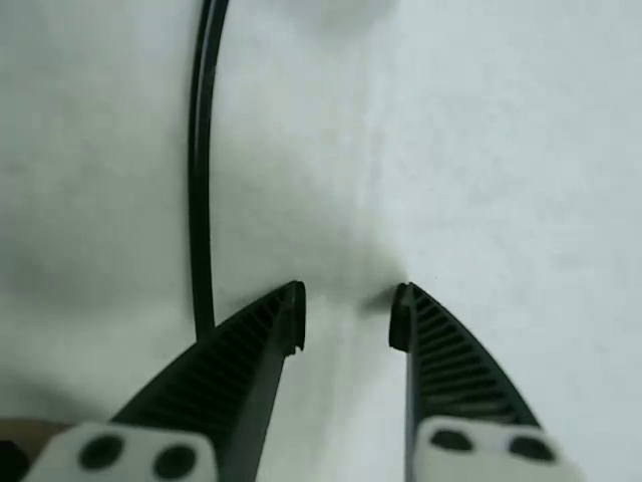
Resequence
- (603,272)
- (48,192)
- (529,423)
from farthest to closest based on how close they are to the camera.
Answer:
(603,272) > (48,192) > (529,423)

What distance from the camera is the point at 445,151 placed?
0.368 feet

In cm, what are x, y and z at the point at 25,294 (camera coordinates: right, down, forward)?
(-7.8, 1.4, 11.6)

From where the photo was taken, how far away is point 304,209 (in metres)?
0.11

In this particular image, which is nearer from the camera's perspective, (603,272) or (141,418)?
(141,418)

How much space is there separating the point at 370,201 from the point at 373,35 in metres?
0.04

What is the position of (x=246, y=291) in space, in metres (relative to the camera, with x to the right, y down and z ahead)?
(-0.023, 0.013, 0.121)

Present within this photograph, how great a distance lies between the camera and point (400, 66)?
4.11 inches

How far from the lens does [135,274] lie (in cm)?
11.7

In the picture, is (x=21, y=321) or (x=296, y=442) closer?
(x=21, y=321)

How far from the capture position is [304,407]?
0.14 metres

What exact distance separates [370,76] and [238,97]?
0.03m

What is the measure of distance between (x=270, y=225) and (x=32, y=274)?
61 mm

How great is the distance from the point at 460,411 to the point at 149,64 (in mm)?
95

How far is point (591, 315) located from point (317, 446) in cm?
9.2

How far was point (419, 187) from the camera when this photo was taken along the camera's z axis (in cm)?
11.5

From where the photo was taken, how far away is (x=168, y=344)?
0.410 ft

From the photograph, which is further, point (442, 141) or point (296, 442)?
point (296, 442)

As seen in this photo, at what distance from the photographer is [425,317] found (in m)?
0.11

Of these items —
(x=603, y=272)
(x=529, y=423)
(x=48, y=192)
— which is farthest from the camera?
(x=603, y=272)

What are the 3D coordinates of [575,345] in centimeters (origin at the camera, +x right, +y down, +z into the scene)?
(7.4, 3.2, 13.7)

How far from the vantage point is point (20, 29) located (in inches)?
3.72
